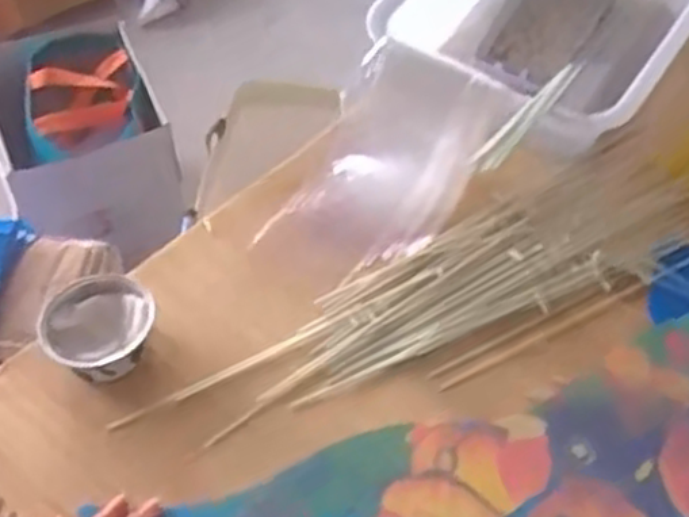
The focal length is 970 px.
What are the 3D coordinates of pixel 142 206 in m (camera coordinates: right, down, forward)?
(-0.284, -0.073, 1.369)

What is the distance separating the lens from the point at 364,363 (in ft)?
2.428

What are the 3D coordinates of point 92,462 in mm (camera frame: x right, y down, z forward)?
(-178, 144, 688)

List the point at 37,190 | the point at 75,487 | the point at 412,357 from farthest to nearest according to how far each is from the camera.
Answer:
the point at 37,190
the point at 412,357
the point at 75,487

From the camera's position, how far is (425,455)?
2.275ft

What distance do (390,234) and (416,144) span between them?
8.8cm

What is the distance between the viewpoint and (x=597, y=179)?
852 millimetres

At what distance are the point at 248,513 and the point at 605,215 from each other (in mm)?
390

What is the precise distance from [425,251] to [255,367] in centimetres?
17.5

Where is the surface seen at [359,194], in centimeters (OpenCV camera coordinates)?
(1.3, -5.6, 85.2)

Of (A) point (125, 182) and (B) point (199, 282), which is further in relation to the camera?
(A) point (125, 182)

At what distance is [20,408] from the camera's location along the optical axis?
28.07 inches

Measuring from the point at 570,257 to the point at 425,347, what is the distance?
0.491ft

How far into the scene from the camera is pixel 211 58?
1.866 metres

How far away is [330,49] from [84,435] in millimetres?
1319

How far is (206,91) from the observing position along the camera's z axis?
1.828 metres

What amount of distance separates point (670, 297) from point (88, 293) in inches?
18.03

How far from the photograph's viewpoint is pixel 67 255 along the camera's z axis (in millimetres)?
1078

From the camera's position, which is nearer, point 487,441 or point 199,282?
point 487,441

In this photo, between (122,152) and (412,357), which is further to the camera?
(122,152)

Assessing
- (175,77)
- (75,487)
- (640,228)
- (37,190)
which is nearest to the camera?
(75,487)

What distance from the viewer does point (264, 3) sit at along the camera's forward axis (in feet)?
6.398

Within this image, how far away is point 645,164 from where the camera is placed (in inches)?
33.86
